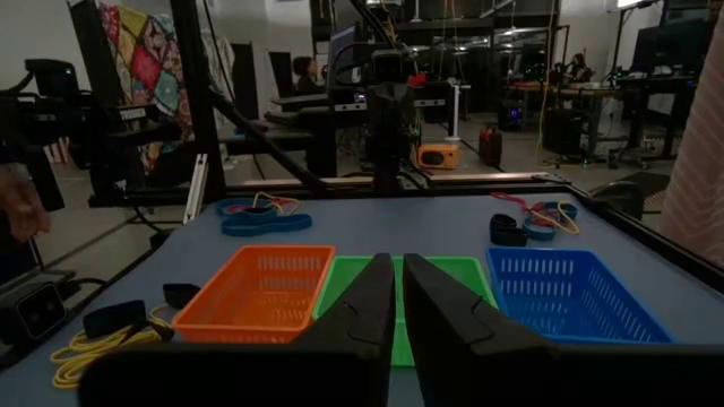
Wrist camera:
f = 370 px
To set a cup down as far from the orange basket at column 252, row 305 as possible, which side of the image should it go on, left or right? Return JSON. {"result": "right"}
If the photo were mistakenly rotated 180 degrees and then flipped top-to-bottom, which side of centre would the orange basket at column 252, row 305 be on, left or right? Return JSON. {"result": "right"}
